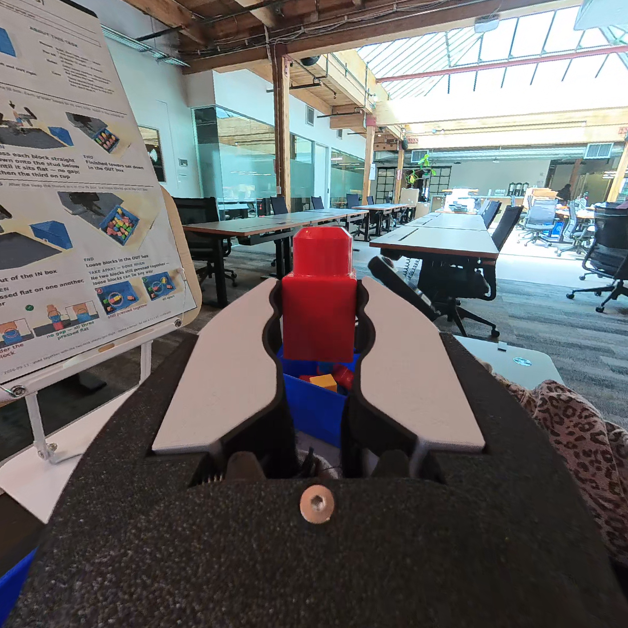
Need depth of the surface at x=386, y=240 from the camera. around 200 cm
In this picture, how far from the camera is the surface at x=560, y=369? around 192 cm
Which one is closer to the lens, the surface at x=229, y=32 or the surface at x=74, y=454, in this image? the surface at x=74, y=454
